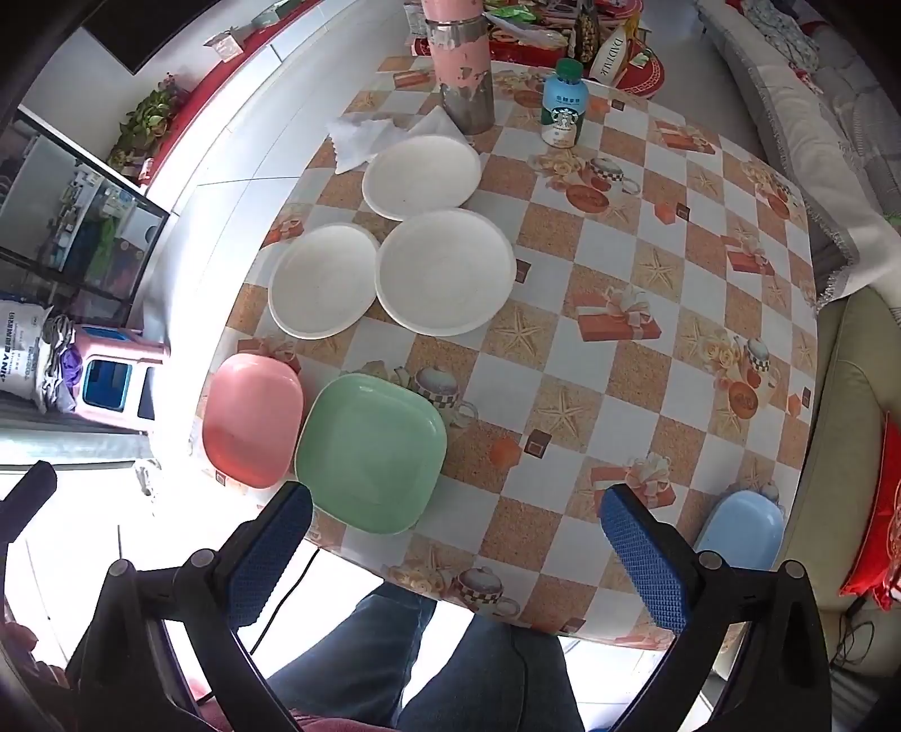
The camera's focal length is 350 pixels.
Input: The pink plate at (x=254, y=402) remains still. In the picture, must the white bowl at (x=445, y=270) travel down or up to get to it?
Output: Down
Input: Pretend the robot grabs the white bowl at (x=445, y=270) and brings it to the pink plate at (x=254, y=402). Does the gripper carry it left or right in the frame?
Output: Left
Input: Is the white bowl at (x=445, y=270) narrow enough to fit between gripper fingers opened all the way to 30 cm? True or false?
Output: True
